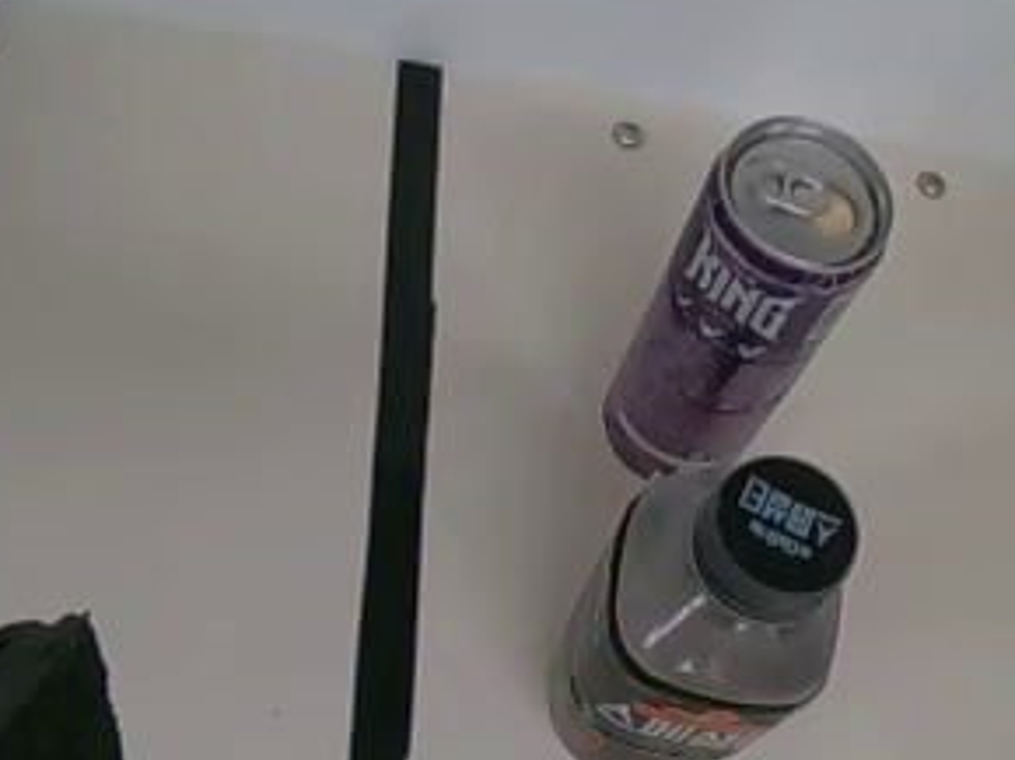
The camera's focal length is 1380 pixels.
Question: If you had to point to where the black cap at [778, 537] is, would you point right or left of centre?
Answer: Right

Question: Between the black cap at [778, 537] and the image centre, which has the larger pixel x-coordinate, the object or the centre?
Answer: The object

